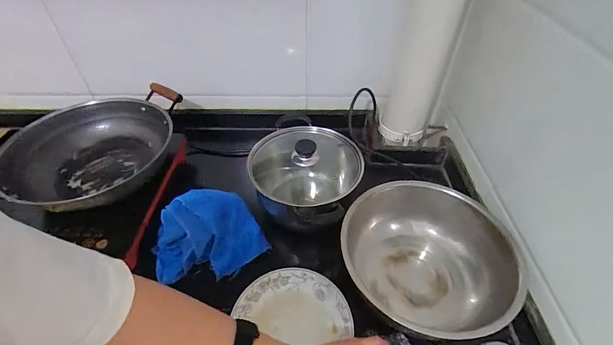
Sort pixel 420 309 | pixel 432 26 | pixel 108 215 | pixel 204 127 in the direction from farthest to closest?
1. pixel 204 127
2. pixel 432 26
3. pixel 108 215
4. pixel 420 309

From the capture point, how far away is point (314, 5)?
25.00 inches

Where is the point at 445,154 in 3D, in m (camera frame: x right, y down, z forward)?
(0.328, -0.043, 0.754)

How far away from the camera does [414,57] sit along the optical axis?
0.786 m

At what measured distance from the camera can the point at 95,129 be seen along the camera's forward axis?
0.671 m

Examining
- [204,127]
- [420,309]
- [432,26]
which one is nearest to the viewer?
[420,309]

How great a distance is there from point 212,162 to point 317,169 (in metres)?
0.269

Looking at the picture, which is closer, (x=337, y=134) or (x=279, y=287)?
(x=279, y=287)

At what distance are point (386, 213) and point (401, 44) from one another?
0.428 m

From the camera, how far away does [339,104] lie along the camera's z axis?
0.789 metres

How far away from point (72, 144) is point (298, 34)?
0.523 metres

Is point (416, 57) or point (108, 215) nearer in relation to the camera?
point (108, 215)

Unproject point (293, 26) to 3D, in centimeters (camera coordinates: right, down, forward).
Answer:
(-2.7, -30.5, 66.7)

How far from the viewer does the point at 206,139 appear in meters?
0.837

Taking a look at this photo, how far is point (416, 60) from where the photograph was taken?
31.17 inches

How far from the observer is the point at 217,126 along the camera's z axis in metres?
0.819

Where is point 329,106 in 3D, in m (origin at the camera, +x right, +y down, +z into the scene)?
(0.058, -0.164, 0.791)

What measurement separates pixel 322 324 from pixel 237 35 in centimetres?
60.0

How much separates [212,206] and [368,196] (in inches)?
11.93

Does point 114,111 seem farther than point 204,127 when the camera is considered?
No

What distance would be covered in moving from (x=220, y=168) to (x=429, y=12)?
60.0 centimetres

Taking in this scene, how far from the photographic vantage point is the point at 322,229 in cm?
65.4

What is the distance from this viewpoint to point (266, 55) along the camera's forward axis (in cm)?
75.0
